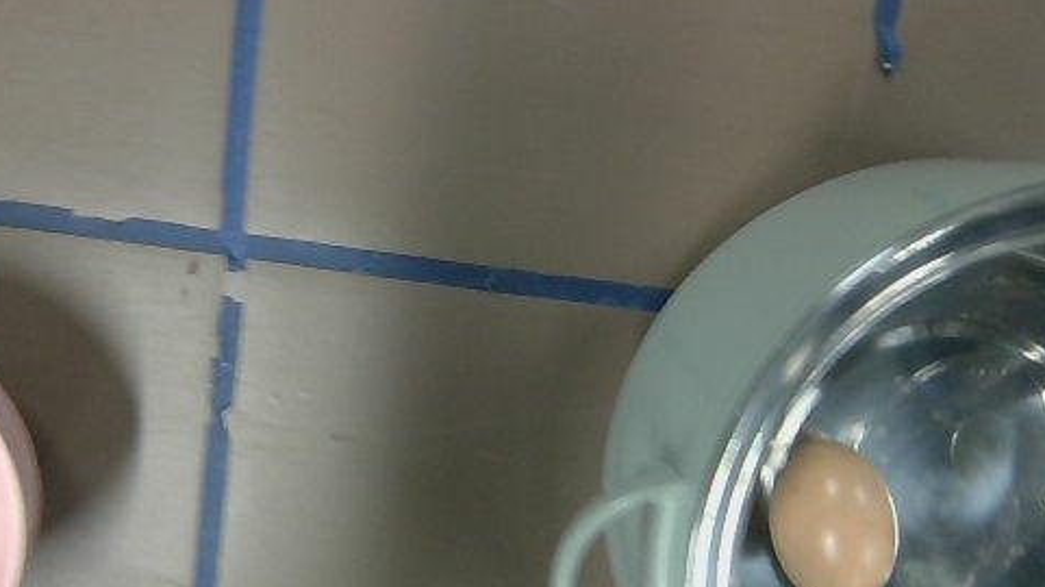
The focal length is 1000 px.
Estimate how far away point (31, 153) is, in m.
0.395
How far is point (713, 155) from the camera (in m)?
0.403
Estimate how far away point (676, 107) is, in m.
0.399
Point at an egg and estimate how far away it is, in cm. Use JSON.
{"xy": [835, 533], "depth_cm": 35.2}
